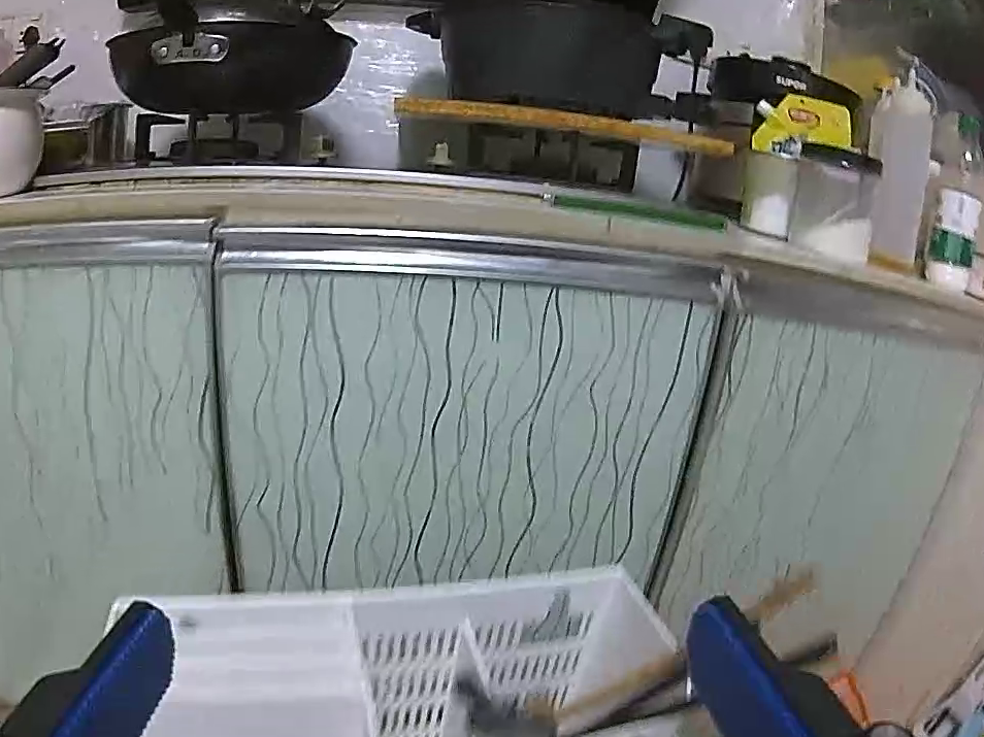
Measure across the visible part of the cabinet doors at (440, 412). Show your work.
True span ~ 44.6 cm
Endpoints: (222, 417), (698, 408)
Apparent span = sqrt((698 - 222)**2 + (417 - 408)**2) = 476 px
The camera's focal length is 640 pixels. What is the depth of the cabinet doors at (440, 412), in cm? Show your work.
Depth = focal length * true span / apparent span = 640 * 44.6 / 476 = 60.0 cm
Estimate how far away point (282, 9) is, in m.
0.592
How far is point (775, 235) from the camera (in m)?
0.622
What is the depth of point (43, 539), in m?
0.605
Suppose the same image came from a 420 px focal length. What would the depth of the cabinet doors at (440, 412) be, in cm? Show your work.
Depth = focal length * true span / apparent span = 420 * 44.6 / 476 = 39.4 cm
